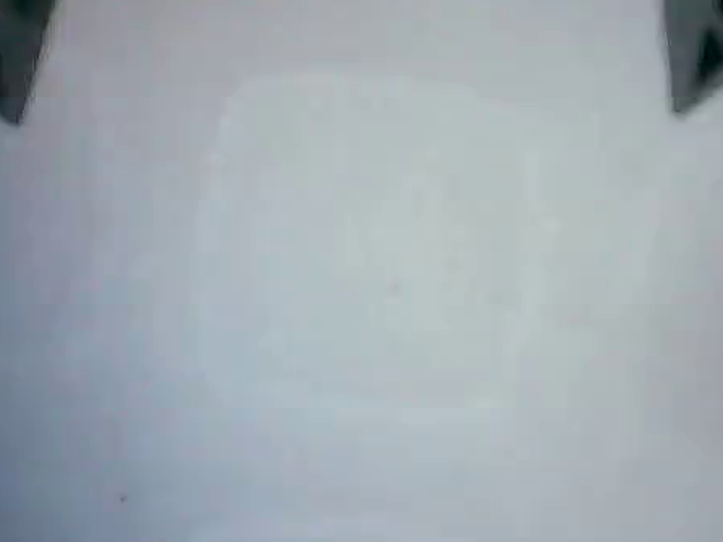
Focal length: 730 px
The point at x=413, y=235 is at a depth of 24.6 centimeters.
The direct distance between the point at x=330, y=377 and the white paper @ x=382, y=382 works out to 1.7 centimeters.
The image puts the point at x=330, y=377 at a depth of 24.6 centimeters.
